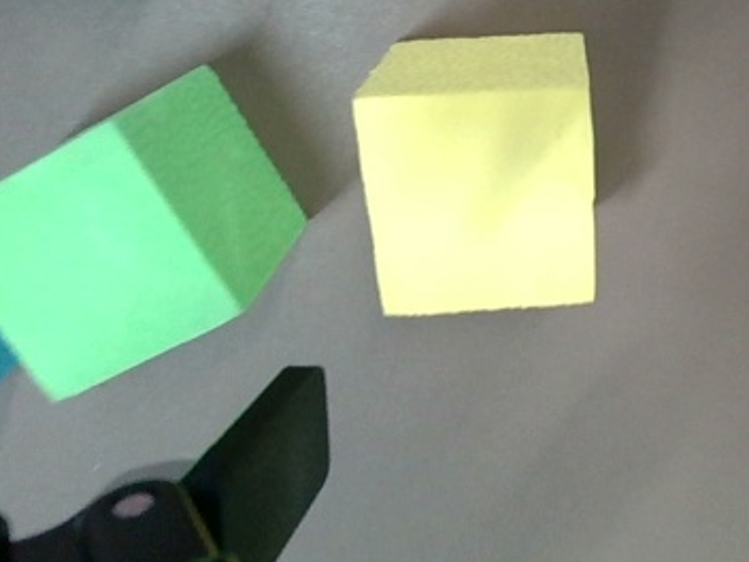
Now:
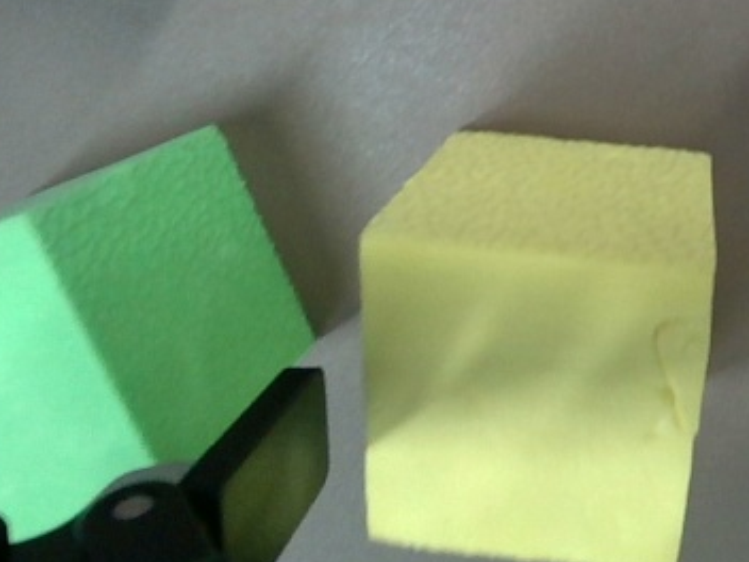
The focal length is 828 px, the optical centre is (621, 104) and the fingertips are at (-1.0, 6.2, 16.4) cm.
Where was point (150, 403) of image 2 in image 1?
[212, 248]
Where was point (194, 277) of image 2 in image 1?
[219, 169]
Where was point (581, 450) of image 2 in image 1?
[520, 225]
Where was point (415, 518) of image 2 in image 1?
[414, 294]
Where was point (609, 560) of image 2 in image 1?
[550, 299]
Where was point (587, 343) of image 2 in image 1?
[514, 148]
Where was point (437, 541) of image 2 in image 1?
[432, 308]
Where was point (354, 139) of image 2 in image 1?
[317, 60]
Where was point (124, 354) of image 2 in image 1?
[189, 216]
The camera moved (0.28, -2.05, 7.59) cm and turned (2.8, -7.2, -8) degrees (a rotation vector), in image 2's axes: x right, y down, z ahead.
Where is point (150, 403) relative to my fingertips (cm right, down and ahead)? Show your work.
Same point in image 1: (212, 248)
Lens distortion: small
Without the rotation = (212, 248) rotated by (-2.8, 7.2, 8) degrees = (314, 232)
Shift in y = 232 − 403 = -171 px
Pixels from centre = 232 − 104 = 128 px
Depth = (focal length × move down − pixels from centre × move ahead) ÷ shift = (828 × (-2.05) − 128 × 7.59) ÷ (-171) = (-1697.4 − 971.52) ÷ (-171) = -2668.92 ÷ (-171) = 15.6 cm
Right of the camera = (x − centre x) × depth ÷ focal length = (150 − 621) × 15.6 ÷ 828 = -8.9 cm
Down from the camera = (y − centre y) × depth ÷ focal length = (403 − 104) × 15.6 ÷ 828 = 5.6 cm
Offset = (right, down, depth) − fingertips = (-8.9, 5.6, 15.6) − (-1.0, 6.2, 16.4) = (-7.9, -0.6, -0.8) cm
Between the fingers? no
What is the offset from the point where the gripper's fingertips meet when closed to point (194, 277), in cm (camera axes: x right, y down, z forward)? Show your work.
Same point in image 1: (219, 169)
Lens distortion: small
Without the rotation = (219, 169) rotated by (-2.8, 7.2, 8) degrees = (332, 158)
Shift in x = 332 − 194 = 138 px
Pixels from centre = 332 − 621 = -289 px
Depth = (focal length × move right − pixels from centre × move ahead) ÷ shift = (828 × 0.28 − (-289) × 7.59) ÷ 138 = (231.84 − (-2193.51)) ÷ 138 = 2425.35 ÷ 138 = 17.6 cm
Right of the camera = (x − centre x) × depth ÷ focal length = (194 − 621) × 17.6 ÷ 828 = -9.1 cm
Down from the camera = (y − centre y) × depth ÷ focal length = (277 − 104) × 17.6 ÷ 828 = 3.7 cm
Offset = (right, down, depth) − fingertips = (-9.1, 3.7, 17.6) − (-1.0, 6.2, 16.4) = (-8.1, -2.5, 1.2) cm
Between the fingers? no
